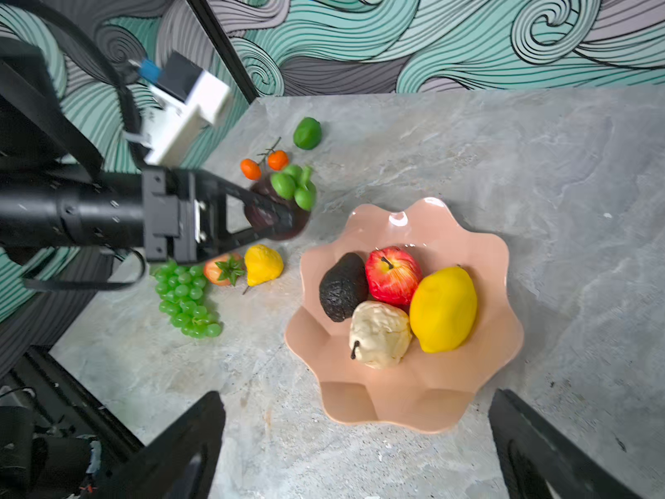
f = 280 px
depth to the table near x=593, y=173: 34.9 centimetres.
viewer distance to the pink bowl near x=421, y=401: 25.9 centimetres.
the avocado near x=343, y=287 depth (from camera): 31.5 centimetres.
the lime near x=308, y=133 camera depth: 56.8 centimetres.
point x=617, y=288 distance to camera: 27.8 centimetres.
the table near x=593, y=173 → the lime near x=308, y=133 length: 47.2 centimetres.
